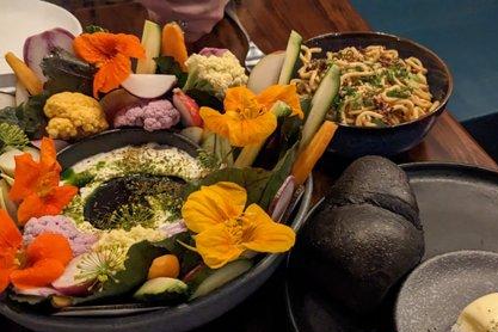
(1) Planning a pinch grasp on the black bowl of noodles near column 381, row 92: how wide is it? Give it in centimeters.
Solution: 15.1 centimeters
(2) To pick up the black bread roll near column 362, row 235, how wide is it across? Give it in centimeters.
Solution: 9.2 centimeters
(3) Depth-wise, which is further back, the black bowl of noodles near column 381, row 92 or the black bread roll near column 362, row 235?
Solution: the black bowl of noodles
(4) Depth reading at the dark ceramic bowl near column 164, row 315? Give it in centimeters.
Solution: 65.6 centimeters
